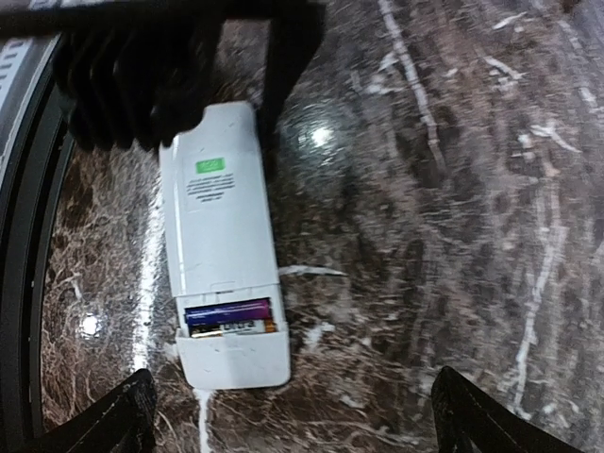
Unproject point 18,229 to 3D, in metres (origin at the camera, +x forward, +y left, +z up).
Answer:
(0.160, 0.181, -0.002)

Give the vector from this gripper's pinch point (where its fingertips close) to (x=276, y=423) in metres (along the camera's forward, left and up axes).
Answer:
(0.068, 0.010, -0.060)

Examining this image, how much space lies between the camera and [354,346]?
0.567 ft

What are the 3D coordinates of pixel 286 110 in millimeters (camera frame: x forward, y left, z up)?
(190, 4, 72)

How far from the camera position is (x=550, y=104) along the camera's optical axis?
0.22 metres

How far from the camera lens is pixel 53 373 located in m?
0.15

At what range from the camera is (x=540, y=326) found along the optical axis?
187 millimetres

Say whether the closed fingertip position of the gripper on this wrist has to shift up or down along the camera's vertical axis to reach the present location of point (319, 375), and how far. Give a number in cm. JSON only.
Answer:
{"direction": "down", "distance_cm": 3.1}

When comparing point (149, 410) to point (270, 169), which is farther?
point (270, 169)

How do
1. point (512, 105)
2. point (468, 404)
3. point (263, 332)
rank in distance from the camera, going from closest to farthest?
point (468, 404)
point (263, 332)
point (512, 105)

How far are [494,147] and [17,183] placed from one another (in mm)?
343

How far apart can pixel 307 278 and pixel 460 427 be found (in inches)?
4.48

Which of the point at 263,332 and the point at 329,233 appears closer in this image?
the point at 263,332

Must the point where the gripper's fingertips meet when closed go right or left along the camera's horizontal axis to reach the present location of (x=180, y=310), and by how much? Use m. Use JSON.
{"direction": "left", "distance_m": 0.057}

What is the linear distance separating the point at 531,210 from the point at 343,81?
170mm

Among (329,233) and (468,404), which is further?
(329,233)

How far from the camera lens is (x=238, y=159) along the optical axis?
6.48 inches

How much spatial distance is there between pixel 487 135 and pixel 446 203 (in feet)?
0.23

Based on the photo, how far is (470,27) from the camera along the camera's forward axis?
0.735 ft

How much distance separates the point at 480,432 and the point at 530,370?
18.5 centimetres

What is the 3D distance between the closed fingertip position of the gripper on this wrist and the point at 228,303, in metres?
0.07

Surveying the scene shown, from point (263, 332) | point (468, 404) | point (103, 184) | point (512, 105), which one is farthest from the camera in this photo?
point (512, 105)

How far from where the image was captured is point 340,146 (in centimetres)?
19.0

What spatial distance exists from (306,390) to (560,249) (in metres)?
0.22

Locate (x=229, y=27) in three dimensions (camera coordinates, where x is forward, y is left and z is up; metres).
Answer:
(0.198, 0.045, 0.142)

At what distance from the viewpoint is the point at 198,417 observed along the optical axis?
15.8 centimetres

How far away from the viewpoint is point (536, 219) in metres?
0.20
